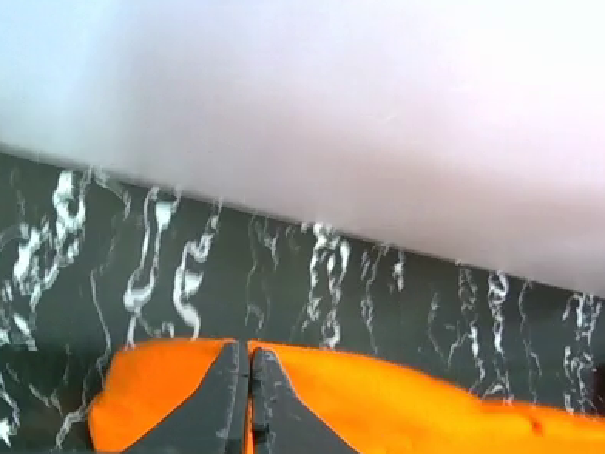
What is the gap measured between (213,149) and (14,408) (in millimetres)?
233

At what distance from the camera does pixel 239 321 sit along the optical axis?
503mm

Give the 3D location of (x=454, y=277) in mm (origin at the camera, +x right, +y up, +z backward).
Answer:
(157, -53, -636)

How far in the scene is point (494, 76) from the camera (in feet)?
1.173

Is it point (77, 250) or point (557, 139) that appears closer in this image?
point (557, 139)

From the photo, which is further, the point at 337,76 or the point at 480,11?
the point at 337,76

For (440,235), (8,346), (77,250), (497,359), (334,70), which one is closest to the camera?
(334,70)

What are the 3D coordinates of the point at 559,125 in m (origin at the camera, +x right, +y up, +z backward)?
(0.164, 0.064, -0.404)

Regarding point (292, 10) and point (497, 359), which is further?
point (497, 359)

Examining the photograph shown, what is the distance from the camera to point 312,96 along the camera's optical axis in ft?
1.248

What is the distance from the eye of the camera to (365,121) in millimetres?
405

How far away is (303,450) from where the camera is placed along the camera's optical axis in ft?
0.263

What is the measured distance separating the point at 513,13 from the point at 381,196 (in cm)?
22.0

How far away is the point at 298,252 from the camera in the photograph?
554 mm

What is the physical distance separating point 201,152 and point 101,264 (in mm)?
119

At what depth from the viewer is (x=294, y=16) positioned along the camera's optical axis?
31.4 cm

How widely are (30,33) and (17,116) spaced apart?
9.9 cm

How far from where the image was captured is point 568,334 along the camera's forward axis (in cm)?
69.3

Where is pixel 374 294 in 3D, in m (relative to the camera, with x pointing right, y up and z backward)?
(0.068, -0.065, -0.580)

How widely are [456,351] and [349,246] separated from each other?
154 millimetres

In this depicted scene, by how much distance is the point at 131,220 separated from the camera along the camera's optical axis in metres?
0.486

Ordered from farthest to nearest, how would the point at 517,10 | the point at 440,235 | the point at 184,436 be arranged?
the point at 440,235 → the point at 517,10 → the point at 184,436

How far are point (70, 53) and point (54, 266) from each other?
172 mm
